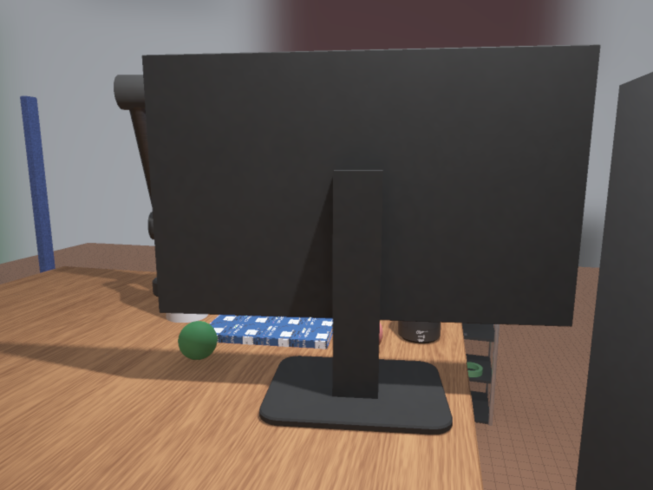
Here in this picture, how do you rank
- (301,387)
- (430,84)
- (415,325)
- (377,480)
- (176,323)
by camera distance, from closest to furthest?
(377,480), (430,84), (301,387), (415,325), (176,323)

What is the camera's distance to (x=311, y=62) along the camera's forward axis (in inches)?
20.47

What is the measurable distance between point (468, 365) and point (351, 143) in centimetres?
184.8

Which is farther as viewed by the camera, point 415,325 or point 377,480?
point 415,325

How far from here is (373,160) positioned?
533 millimetres

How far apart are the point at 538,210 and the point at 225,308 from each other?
0.389 metres

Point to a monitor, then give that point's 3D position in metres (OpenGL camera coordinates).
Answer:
(446,205), at (0.137, 0.046, -0.535)

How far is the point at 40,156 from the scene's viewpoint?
2.207m

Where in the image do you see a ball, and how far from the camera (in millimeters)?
(198, 340), 662 millimeters

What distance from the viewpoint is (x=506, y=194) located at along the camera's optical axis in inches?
20.72

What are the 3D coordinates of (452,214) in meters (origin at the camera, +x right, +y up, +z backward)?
(0.145, 0.035, -0.536)

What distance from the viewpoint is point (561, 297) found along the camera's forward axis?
1.776ft

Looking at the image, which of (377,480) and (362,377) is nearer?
(377,480)

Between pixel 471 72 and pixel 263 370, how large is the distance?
46.3 centimetres

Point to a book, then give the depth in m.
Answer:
[274, 330], 0.768 m

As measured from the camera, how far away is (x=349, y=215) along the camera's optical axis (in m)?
0.521

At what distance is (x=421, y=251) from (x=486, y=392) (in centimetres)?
200.9

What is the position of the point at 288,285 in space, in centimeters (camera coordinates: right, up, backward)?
(-4.7, -5.0, -57.1)

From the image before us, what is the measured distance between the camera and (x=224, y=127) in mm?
543

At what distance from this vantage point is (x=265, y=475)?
1.437 feet
